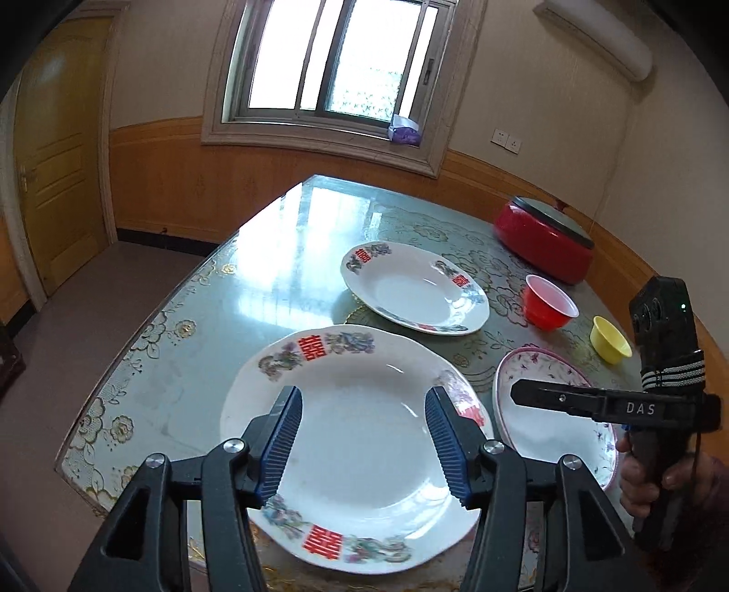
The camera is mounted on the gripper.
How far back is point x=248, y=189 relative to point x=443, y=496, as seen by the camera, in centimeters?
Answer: ~128.2 centimeters
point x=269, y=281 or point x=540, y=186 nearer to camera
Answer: Point x=269, y=281
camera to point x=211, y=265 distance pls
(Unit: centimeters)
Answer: ~34.6 centimeters
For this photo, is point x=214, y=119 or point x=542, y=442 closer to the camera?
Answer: Point x=542, y=442
